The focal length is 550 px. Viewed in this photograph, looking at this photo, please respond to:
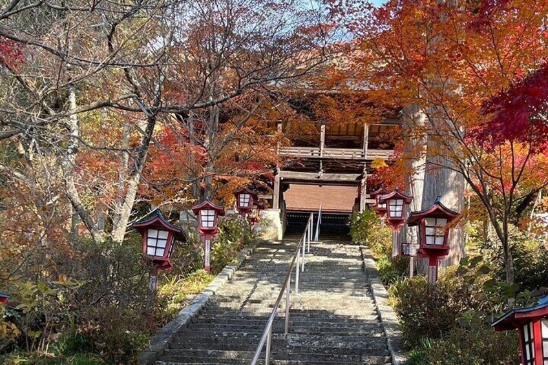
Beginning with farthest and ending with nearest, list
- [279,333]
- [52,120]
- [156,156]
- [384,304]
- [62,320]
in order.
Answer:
[156,156] → [384,304] → [279,333] → [62,320] → [52,120]

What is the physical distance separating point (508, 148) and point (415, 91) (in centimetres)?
334

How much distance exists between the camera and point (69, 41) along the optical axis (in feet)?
20.1

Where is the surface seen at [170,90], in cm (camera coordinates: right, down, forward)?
(-211, -186, 1116)

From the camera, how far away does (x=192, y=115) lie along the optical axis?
504 inches

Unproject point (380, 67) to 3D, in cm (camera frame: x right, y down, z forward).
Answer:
(187, -203, 968)

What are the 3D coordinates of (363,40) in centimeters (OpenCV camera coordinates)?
(141, -224, 865)

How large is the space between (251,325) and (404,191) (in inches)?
276

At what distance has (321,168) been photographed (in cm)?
2023

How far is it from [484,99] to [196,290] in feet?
19.8

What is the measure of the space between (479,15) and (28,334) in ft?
19.3

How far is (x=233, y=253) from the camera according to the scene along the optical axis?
1368 cm

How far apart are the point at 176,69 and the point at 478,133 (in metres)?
6.54

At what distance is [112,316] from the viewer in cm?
597

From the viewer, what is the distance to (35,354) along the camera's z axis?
5.60 metres

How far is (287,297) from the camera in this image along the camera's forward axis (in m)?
7.30

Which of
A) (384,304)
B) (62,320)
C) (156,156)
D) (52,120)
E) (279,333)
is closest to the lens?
(52,120)

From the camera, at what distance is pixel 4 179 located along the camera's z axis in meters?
11.4

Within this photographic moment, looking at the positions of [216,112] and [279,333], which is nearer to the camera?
[279,333]

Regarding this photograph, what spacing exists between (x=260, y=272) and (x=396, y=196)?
351 cm

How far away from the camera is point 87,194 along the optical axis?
1215 centimetres

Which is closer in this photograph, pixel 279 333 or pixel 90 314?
pixel 90 314

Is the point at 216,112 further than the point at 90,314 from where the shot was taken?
Yes
